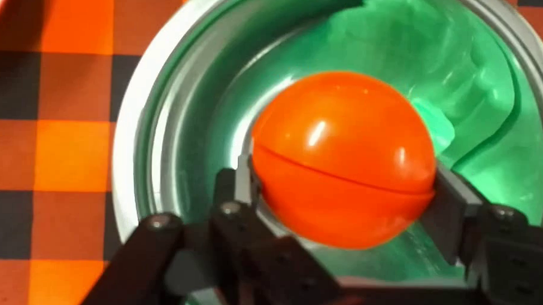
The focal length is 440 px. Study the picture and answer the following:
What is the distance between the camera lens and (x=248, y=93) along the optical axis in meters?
0.230

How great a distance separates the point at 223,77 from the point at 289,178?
88 mm

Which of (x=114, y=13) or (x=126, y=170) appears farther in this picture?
(x=114, y=13)

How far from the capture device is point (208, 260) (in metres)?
0.116

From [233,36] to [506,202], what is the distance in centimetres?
15.2

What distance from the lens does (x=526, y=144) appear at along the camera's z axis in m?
0.208

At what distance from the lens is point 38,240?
0.246 m

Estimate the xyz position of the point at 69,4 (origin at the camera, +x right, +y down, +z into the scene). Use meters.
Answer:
(-0.117, -0.086, 0.246)

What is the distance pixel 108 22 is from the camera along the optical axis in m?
0.248

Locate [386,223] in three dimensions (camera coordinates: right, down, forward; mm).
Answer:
(38, 23, 149)

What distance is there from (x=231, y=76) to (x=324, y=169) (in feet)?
0.313

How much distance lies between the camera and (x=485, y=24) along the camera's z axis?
195mm

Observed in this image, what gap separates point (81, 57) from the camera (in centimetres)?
24.7

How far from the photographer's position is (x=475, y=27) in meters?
0.199

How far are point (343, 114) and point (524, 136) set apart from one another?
0.369 ft

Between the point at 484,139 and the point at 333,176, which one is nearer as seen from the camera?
the point at 333,176

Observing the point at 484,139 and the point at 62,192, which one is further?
the point at 62,192

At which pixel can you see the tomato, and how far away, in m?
(344, 156), 0.142 m
